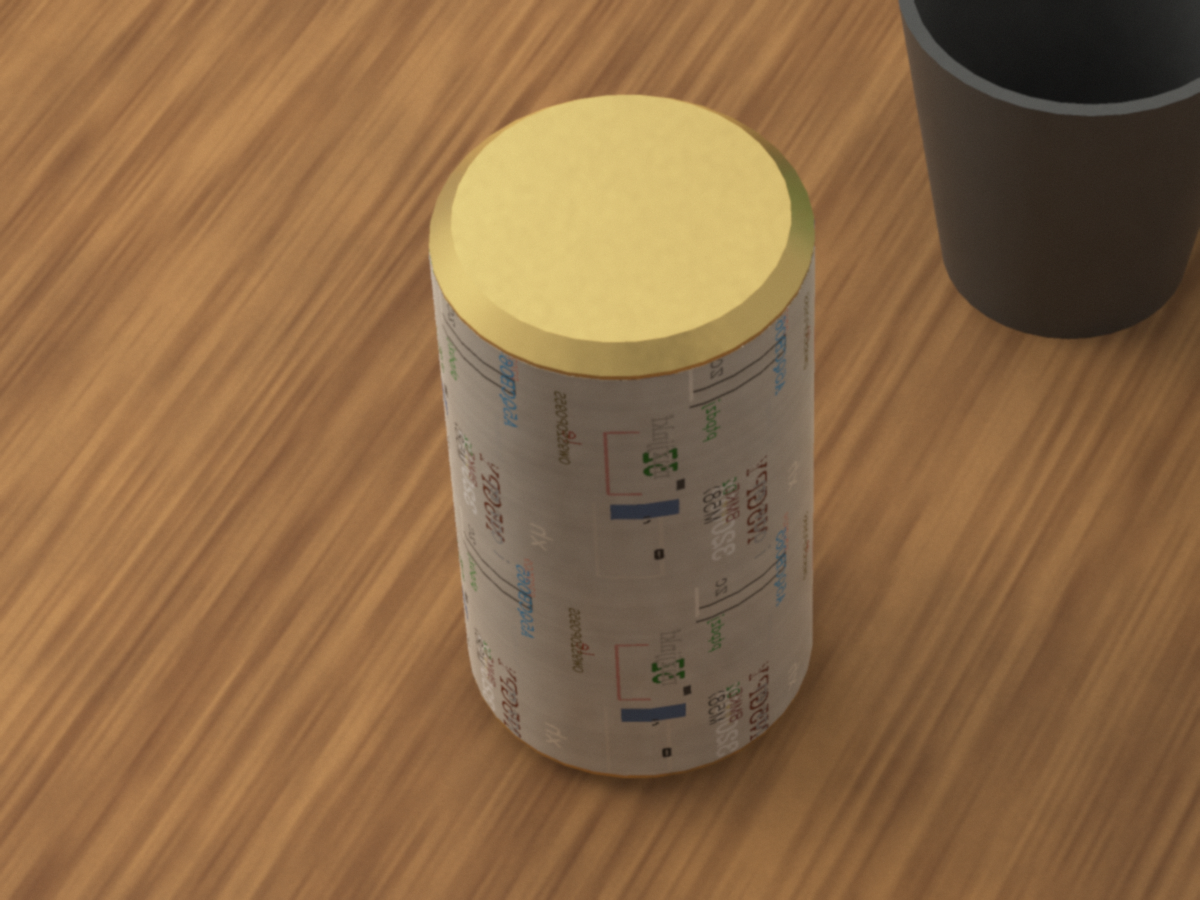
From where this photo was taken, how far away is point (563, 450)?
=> 69.1 cm
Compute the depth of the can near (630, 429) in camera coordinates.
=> 68.4 cm
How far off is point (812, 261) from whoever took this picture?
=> 69.2 cm
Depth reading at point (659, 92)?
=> 88.4 cm
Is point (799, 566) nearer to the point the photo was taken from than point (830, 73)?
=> yep
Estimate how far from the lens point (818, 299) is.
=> 84.3 cm
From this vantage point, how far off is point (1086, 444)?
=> 81.5 cm
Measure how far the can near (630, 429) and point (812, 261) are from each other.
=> 4.3 cm
